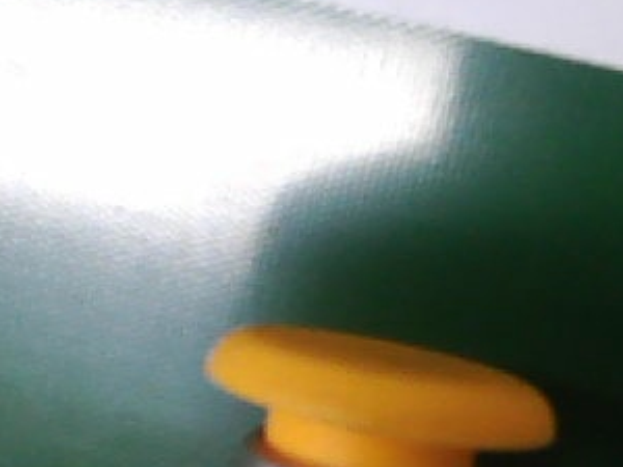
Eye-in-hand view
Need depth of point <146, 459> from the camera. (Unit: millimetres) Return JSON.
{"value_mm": 133}

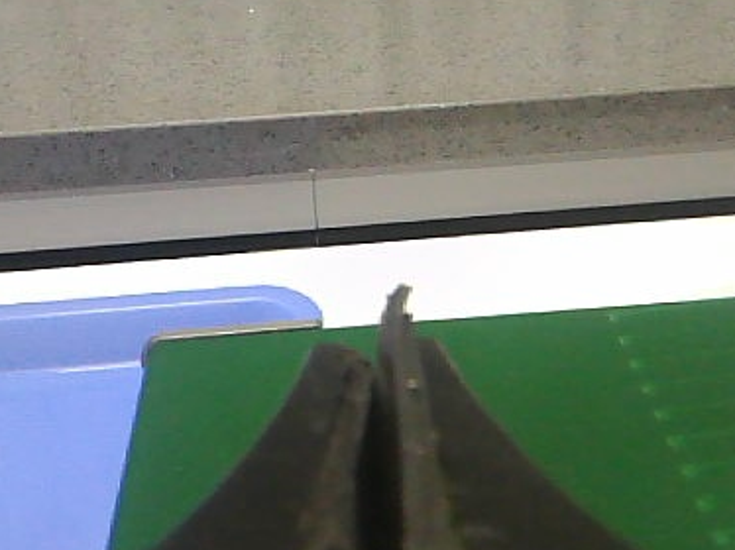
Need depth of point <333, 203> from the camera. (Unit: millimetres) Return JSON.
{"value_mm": 614}

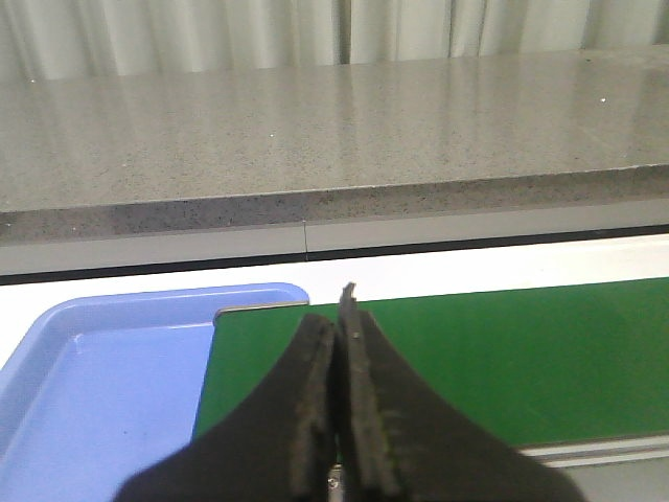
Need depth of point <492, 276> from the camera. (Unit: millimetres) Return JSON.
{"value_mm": 575}

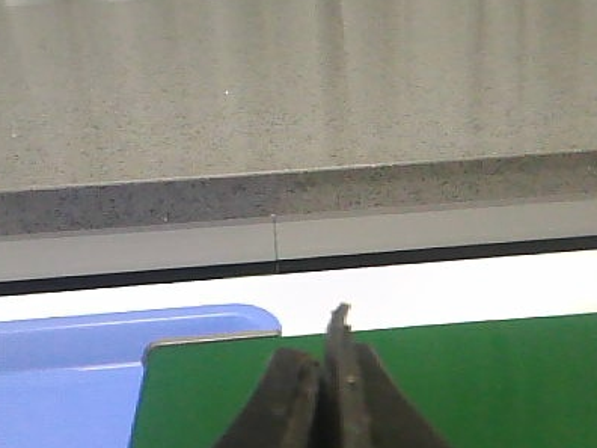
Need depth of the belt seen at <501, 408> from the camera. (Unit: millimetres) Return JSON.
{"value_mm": 374}

